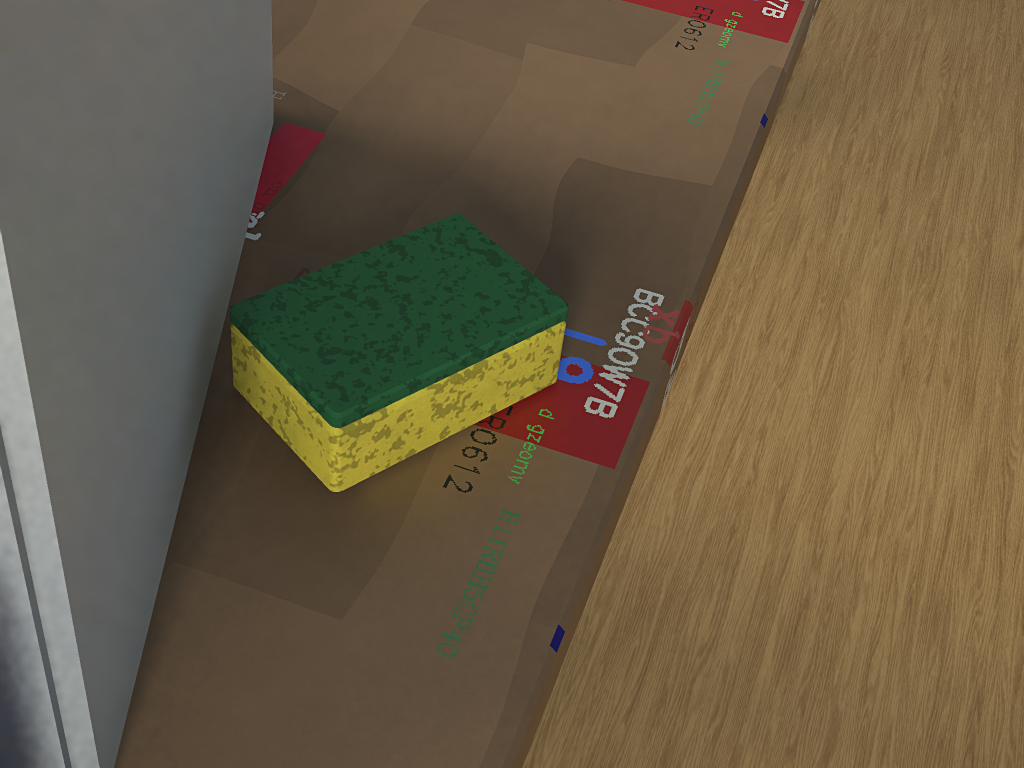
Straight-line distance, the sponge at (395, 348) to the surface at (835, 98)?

210.7 cm.

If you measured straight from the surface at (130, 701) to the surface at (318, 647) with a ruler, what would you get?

5.0 cm.

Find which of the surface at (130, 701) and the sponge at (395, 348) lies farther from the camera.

The sponge at (395, 348).

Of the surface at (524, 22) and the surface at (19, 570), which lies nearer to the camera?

The surface at (19, 570).

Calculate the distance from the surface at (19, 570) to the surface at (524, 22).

41.5 cm.

